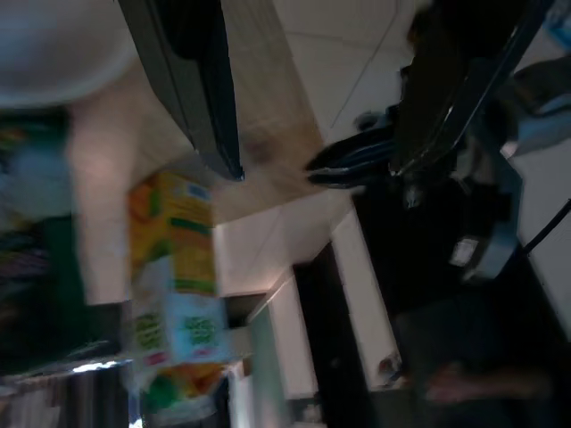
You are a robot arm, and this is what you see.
From where the picture was taken, pixel (x=178, y=90) is about 6.8cm away.
From where the picture was taken, pixel (x=479, y=62) is about 6.5cm away.
From where the picture was taken, pixel (x=159, y=77) is about 6.8cm away.
From where the picture was taken, pixel (x=455, y=329) is about 97.9cm away.
From where the picture was taken, pixel (x=65, y=129) is about 25.5cm away.
From where the picture was taken, pixel (x=235, y=197) is about 43.4cm away.
From the viewpoint of this photo, pixel (x=203, y=154) is 8.8cm away.
